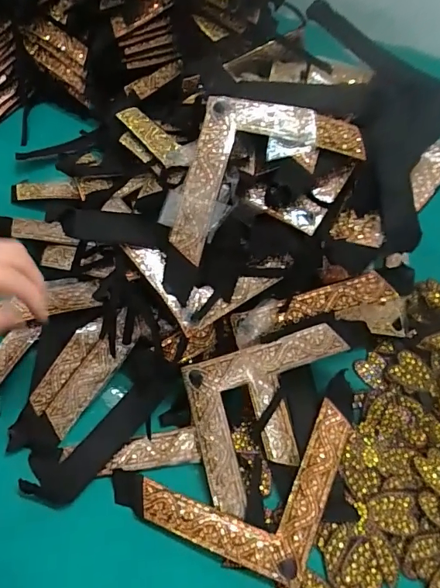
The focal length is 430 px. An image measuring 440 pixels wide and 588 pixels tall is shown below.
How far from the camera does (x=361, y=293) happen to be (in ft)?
1.297

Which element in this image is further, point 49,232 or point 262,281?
point 49,232

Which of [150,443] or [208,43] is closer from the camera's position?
[150,443]

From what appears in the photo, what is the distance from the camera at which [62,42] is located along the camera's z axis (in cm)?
57.0

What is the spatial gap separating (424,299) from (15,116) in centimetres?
59.2

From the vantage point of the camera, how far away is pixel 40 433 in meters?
0.412

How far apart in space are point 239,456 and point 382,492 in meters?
0.129

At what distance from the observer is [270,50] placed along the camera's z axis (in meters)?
0.451

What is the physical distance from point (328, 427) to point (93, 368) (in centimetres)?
22.7

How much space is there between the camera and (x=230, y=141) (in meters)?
0.369

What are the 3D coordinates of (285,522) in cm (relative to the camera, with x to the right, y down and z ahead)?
(5.5, 19.2, 38.6)

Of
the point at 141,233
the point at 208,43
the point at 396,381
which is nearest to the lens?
the point at 141,233

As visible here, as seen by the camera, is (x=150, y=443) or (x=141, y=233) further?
(x=150, y=443)

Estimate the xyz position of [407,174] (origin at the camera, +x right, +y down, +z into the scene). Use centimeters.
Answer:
(17.5, -11.2, 40.8)

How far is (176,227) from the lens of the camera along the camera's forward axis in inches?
14.28

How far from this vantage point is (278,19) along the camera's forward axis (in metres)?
0.577

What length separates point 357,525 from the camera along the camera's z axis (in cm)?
39.9

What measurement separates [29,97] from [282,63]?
40.3cm

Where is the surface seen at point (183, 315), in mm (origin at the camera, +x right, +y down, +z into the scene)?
(-31, 17, 367)

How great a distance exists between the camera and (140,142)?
1.376ft

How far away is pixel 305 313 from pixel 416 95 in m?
0.233

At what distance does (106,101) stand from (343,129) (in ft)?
1.190

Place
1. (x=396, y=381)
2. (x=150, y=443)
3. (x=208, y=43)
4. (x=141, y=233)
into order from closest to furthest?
(x=141, y=233) < (x=150, y=443) < (x=396, y=381) < (x=208, y=43)
